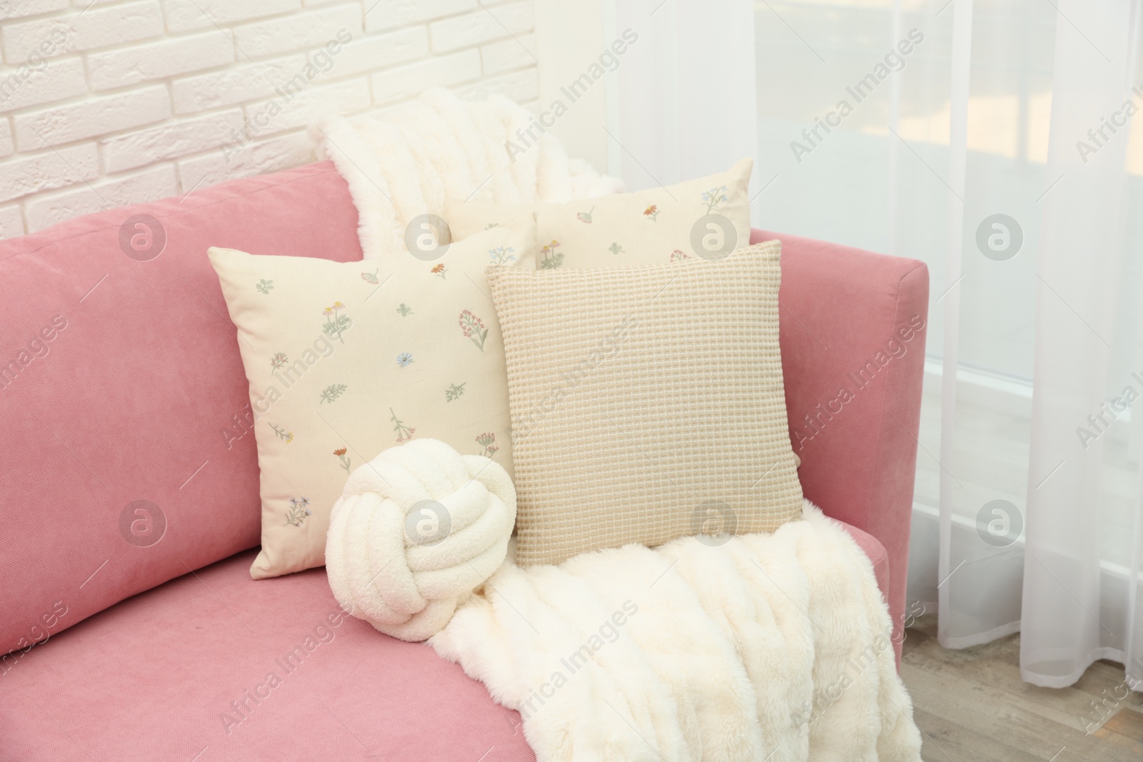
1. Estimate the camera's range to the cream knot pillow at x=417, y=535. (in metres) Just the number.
2.01
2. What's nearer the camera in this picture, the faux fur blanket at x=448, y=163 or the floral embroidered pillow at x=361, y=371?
floral embroidered pillow
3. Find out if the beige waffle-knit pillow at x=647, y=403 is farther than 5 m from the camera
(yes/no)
No.
